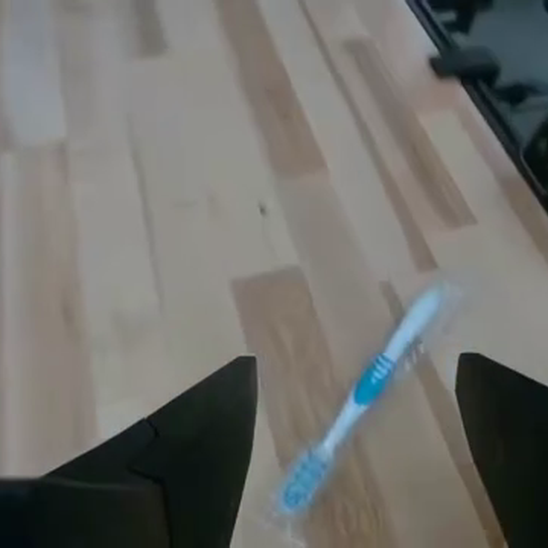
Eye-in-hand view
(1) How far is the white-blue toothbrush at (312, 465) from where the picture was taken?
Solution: 258 millimeters
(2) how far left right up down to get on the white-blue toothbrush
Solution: left 13 millimeters and down 124 millimeters
